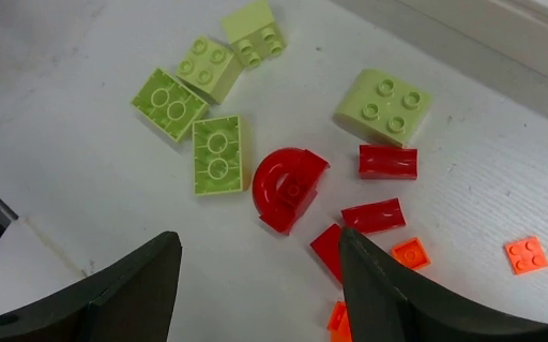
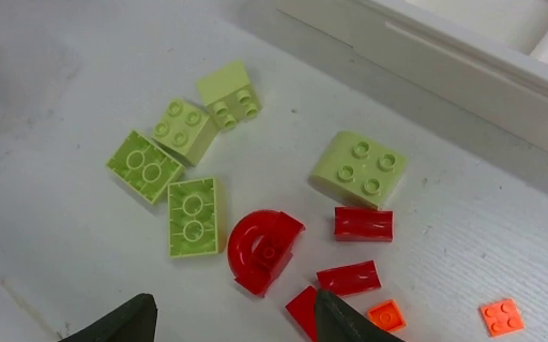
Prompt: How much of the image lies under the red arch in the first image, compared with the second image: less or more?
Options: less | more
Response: more

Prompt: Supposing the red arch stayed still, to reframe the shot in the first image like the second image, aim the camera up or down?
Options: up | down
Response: up

